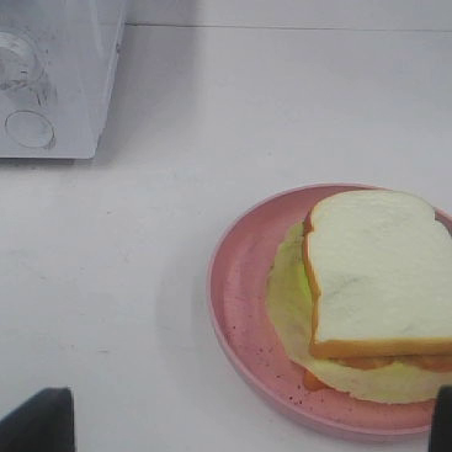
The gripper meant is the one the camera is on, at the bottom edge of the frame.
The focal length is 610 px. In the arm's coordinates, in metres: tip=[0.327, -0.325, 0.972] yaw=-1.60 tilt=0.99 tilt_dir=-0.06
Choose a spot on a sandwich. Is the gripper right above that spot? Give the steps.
Sandwich: at (391, 277)
Spot straight below the gripper: below the image
Gap right in the image: about 0.102 m
Gap up in the image: about 0.181 m
Image right, in the arm's axes = (cos(yaw), sin(yaw)) = (cos(-1.60), sin(-1.60)) = (-0.029, -1.000)
Image up, in the arm's axes = (-sin(yaw), cos(yaw)) = (1.000, -0.029)
Move = gap right * image right + gap up * image up = 0.102 * (-0.029, -1.000) + 0.181 * (1.000, -0.029) = (0.178, -0.107) m
New position = tip + move = (0.327, -0.325) + (0.178, -0.107) = (0.505, -0.432) m
Distance to move = sqrt(0.178^2 + (-0.107)^2) = 0.208 m
Lined up (within 0.02 m)? 0.208 >= 0.02, so no
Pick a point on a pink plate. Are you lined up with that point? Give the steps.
Pink plate: at (237, 290)
Spot straight below the gripper: below the image
Gap right in the image: about 0.004 m
Gap up in the image: about 0.202 m
Image right, in the arm's axes = (cos(yaw), sin(yaw)) = (cos(-1.60), sin(-1.60)) = (-0.029, -1.000)
Image up, in the arm's axes = (-sin(yaw), cos(yaw)) = (1.000, -0.029)
Move = gap right * image right + gap up * image up = 0.004 * (-0.029, -1.000) + 0.202 * (1.000, -0.029) = (0.202, -0.010) m
New position = tip + move = (0.327, -0.325) + (0.202, -0.010) = (0.529, -0.335) m
Distance to move = sqrt(0.202^2 + (-0.010)^2) = 0.202 m
Lined up (within 0.02 m)? 0.202 >= 0.02, so no
